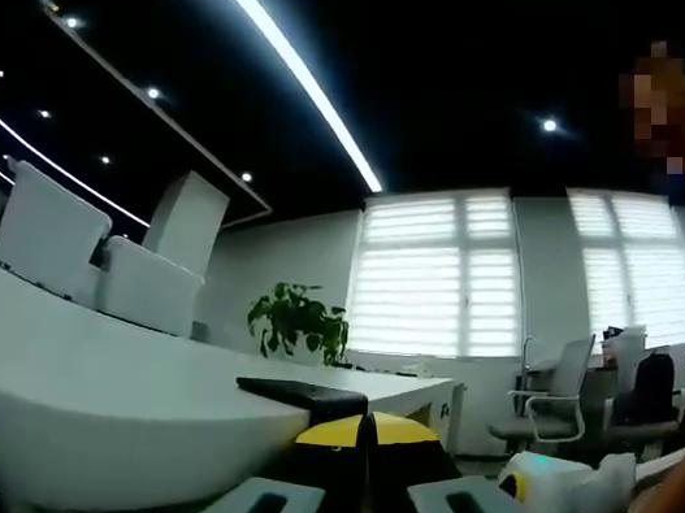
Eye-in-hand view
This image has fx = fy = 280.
which one closer to camera, the potted plant at column 297, row 318 or the black fixture plate at column 300, row 395?

That would be the black fixture plate.

In this picture, how far from the camera is the point at column 527, row 355?

About 1.71 m.

Range to the point at column 404, row 191?

3.11 m, roughly.

